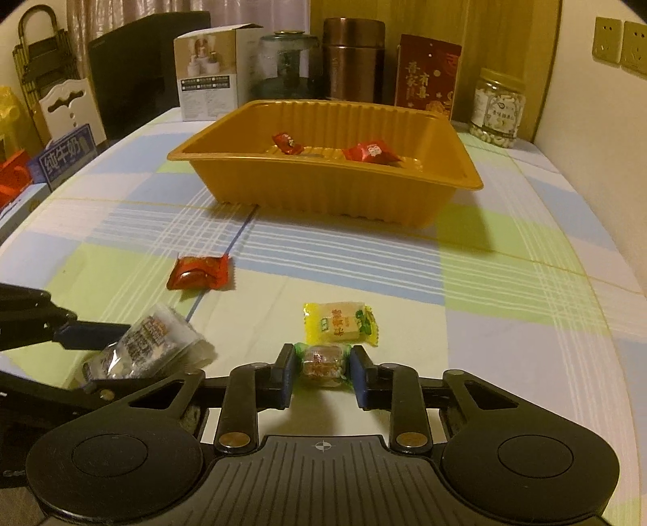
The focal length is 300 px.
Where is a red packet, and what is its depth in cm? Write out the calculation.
Position in the image: (192, 272)
Edge pixels: (196, 257), (197, 289)
Apparent size = √((197 - 196)² + (289 - 257)²) = 32 px
Physical size ≈ 2.3 cm
Depth = focal length × physical size / apparent size = 300 × 2.3 / 32 = 21.6 cm
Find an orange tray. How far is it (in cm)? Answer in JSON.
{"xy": [232, 179], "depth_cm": 25.3}
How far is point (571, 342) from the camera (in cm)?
17.2
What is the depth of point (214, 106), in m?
0.469
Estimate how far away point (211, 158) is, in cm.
22.2
